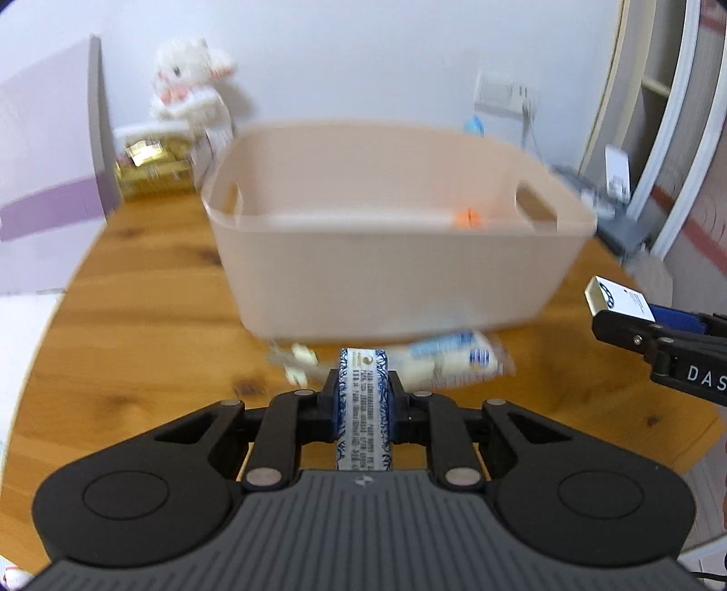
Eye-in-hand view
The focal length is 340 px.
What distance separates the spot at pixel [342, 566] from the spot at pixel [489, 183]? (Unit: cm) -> 40.5
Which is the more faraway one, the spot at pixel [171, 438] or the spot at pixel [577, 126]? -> spot at pixel [577, 126]
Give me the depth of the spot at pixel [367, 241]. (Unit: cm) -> 18.2
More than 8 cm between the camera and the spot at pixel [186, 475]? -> nope
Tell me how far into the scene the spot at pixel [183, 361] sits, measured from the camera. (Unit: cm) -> 23.9
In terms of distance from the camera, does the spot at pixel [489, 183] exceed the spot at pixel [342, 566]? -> yep
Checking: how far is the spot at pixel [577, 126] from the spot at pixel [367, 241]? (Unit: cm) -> 87.2
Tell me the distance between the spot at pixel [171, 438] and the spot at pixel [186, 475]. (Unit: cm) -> 2.3
